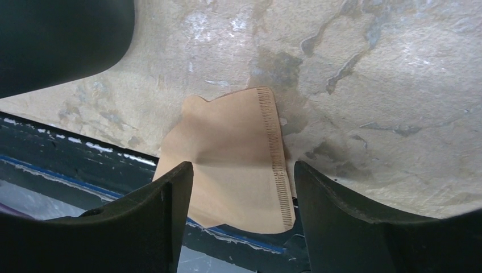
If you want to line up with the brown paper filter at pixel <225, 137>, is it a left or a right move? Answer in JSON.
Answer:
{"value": "left"}
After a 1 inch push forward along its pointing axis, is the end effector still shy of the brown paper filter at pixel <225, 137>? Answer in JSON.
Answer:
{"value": false}
